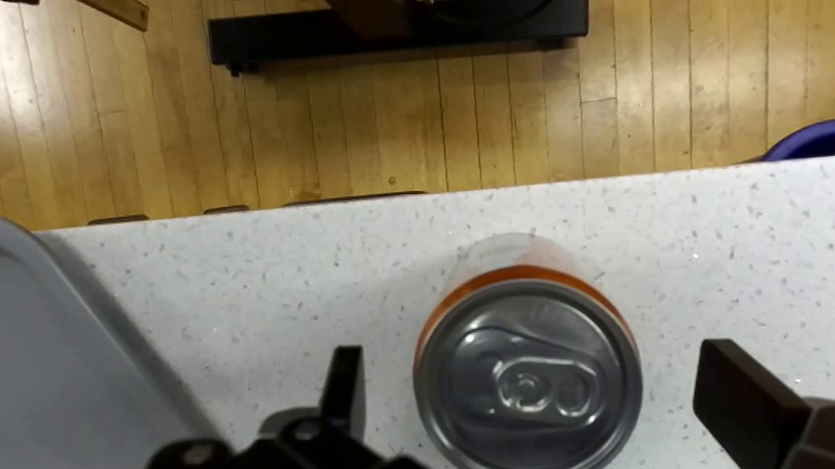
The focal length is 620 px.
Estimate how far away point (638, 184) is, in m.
0.234
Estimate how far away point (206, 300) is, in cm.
26.6
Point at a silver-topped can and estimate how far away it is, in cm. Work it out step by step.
Pixel: (528, 373)
Opposite edges: (447, 285), (603, 465)
Size in pixels = sqrt((603 - 447)**2 + (465 - 285)**2) = 238 px
True size ~ 5.8 cm
Depth = focal length * true size / size in pixels = 620 * 5.8 / 238 = 15.1 cm
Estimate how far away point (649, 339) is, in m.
0.244
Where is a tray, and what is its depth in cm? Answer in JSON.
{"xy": [23, 417], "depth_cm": 28.6}
